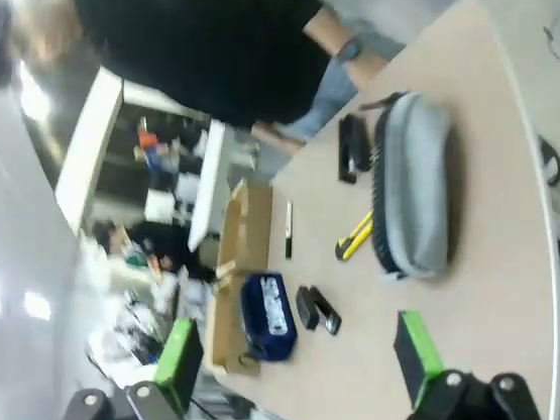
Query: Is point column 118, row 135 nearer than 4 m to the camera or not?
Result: nope
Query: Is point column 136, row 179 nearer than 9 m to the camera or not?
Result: yep
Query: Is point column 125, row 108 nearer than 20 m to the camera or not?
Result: yep
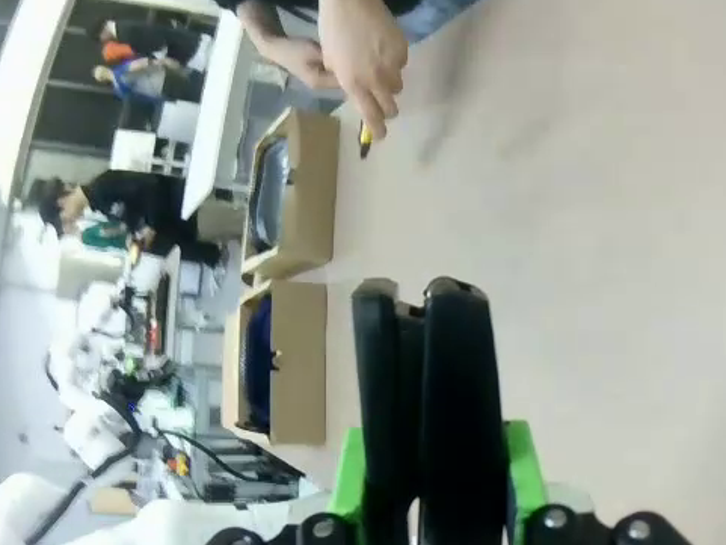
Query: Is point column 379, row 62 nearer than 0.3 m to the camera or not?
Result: nope
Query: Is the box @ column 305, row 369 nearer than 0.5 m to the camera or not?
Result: nope
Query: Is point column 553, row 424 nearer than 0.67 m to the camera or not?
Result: yep
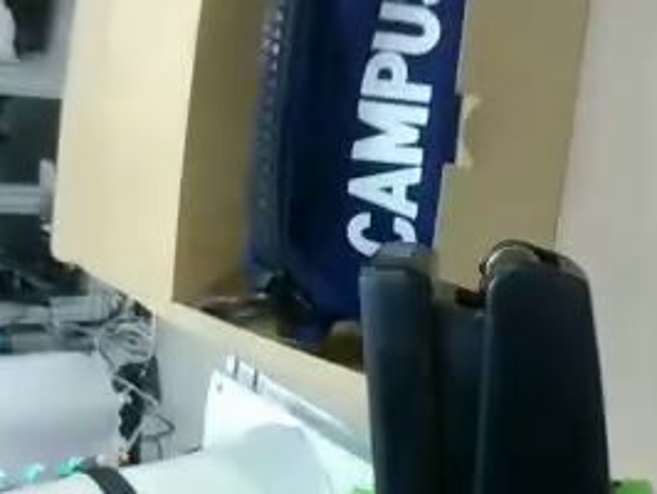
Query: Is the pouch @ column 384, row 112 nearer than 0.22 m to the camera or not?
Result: nope
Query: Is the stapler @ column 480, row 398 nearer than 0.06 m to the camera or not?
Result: nope
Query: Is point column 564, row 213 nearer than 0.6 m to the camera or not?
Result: yep
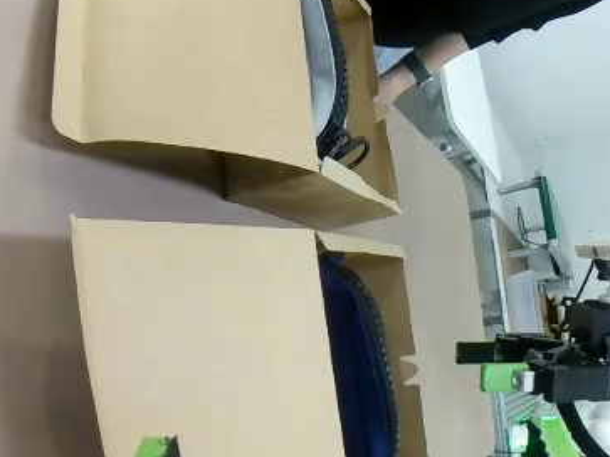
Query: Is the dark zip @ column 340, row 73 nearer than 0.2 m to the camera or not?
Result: nope
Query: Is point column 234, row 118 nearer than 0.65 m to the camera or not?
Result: yep
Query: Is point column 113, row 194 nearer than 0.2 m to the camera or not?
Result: nope
